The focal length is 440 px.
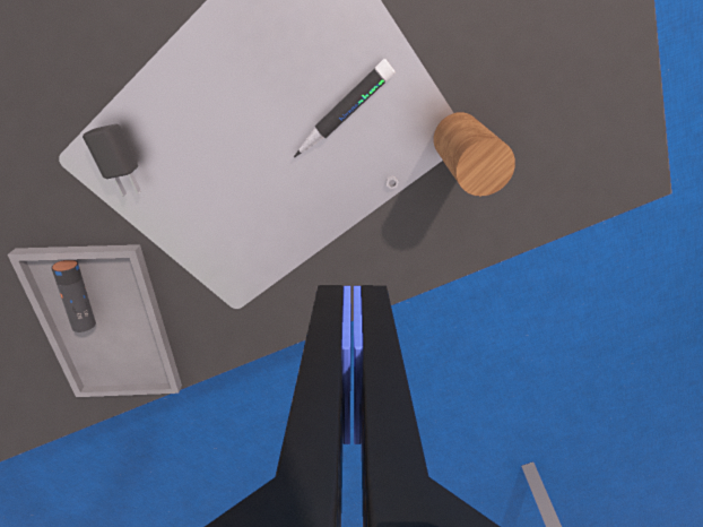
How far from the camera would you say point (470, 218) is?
40.6 cm

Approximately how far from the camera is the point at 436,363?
1.609m

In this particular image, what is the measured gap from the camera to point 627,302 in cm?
149.6

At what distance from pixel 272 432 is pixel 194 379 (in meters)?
1.394

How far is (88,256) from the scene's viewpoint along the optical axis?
1.305 feet

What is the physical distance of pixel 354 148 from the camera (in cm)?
36.7

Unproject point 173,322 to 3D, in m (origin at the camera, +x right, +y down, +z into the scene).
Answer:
(-0.184, 0.061, 0.455)

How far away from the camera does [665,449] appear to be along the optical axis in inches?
75.95

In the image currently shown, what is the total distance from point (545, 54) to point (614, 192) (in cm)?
14.5

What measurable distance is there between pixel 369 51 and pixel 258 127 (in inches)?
4.12

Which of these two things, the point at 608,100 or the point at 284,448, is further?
the point at 608,100

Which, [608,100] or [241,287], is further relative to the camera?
[241,287]

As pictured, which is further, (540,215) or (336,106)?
(540,215)

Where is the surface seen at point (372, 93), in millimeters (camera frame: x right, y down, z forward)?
(16, -130, 335)

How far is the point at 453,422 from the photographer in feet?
5.843

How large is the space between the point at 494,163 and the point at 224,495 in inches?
83.68

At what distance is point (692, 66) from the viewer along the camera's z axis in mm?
1110
